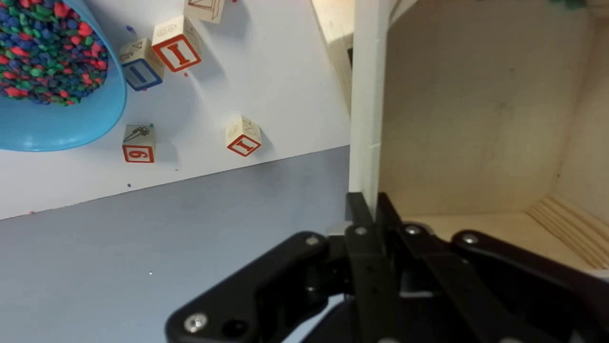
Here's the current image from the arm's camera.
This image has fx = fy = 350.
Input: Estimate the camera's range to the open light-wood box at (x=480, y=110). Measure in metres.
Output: 0.236 metres
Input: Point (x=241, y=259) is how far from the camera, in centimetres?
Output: 40.7 centimetres
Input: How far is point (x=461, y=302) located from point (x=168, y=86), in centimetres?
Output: 34.6 centimetres
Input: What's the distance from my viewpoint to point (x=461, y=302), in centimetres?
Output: 8.5 centimetres
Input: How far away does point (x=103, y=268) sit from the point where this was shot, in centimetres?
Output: 42.3 centimetres
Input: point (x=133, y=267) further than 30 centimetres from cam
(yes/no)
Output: yes
